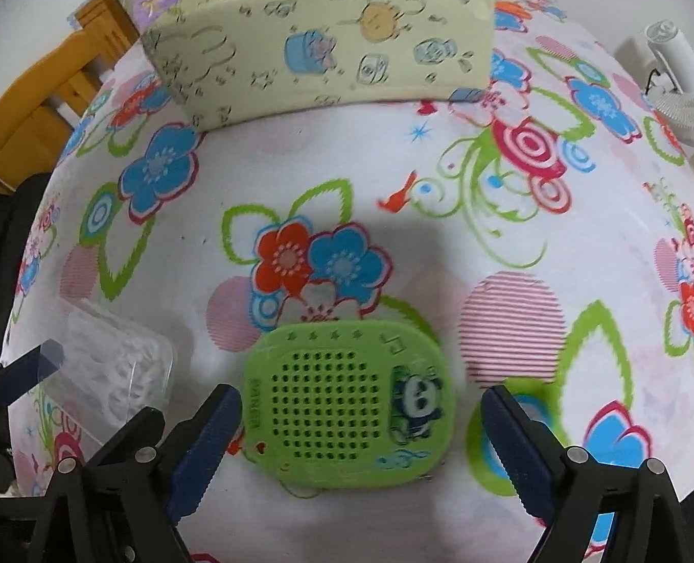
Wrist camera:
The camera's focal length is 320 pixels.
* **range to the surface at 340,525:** 4.4 inches
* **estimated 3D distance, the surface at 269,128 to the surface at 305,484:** 8.2 inches
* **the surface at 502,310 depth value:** 5.3 inches
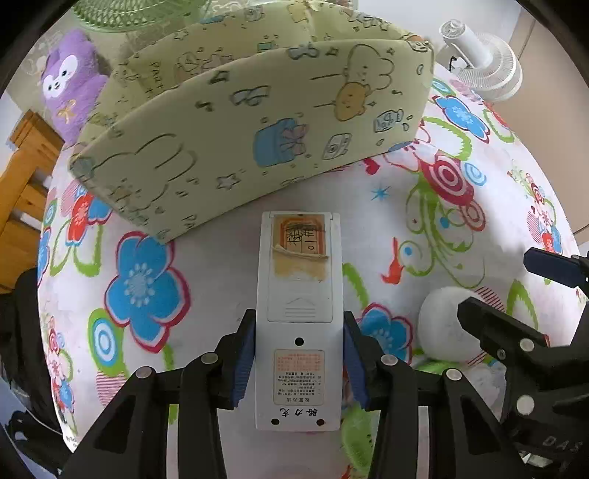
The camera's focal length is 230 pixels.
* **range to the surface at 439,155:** 6.2 inches
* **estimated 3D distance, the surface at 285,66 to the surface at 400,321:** 5.7 inches
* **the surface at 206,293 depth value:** 5.3 inches
